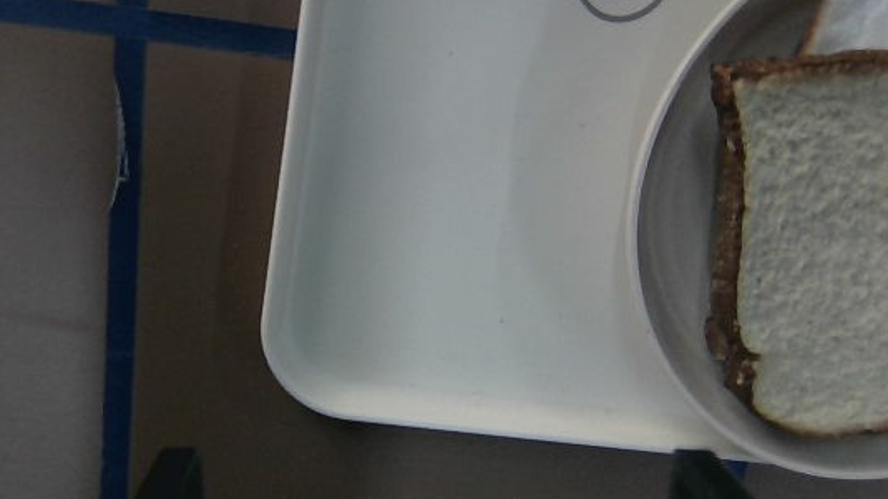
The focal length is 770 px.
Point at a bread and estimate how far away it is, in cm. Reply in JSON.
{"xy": [814, 241], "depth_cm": 25.0}
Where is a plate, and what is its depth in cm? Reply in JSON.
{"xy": [671, 241], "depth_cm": 27.8}
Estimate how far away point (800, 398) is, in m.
0.265
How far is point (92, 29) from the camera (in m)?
0.250
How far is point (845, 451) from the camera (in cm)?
28.2
